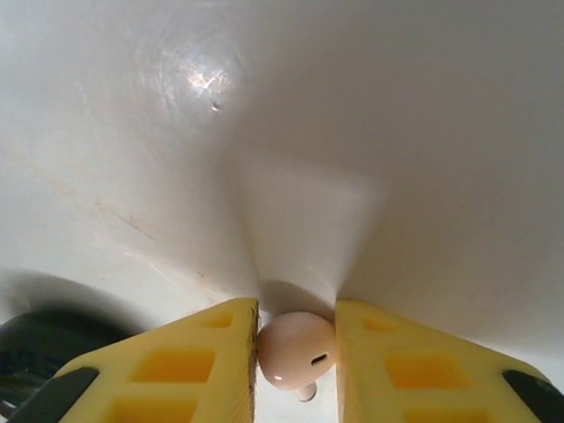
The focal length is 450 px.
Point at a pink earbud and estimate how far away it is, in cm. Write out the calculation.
Location: (295, 349)
Opposite edges: (275, 387), (316, 312)
Apparent span = sqrt((316 - 275)**2 + (387 - 312)**2) = 85 px
True span ~ 1.7 cm
Depth = focal length * true span / apparent span = 450 * 1.7 / 85 = 9.0 cm
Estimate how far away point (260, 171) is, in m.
0.072
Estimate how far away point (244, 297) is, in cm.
9.6
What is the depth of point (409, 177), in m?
0.066
